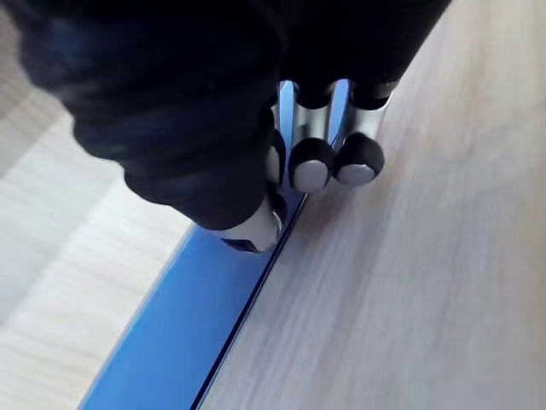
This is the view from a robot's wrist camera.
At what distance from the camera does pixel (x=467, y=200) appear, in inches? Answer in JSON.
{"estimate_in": 3.9}
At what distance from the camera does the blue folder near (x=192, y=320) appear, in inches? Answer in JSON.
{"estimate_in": 5.4}
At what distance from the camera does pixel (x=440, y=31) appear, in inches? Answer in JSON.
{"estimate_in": 5.9}
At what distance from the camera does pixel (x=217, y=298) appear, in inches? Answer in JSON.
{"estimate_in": 5.6}
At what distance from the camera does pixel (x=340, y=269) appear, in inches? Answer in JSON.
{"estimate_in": 4.9}
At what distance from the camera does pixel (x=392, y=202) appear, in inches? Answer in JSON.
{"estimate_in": 4.8}
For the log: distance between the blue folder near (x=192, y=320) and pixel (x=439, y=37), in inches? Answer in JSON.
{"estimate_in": 8.5}
